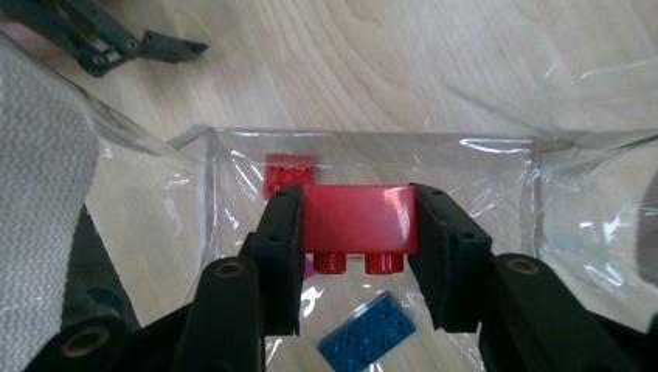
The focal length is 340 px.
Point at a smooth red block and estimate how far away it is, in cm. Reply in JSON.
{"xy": [289, 168], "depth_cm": 22.5}
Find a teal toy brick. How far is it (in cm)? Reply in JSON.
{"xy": [377, 329], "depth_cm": 23.2}
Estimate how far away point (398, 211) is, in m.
0.095
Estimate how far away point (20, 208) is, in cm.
10.0
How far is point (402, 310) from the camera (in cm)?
23.8
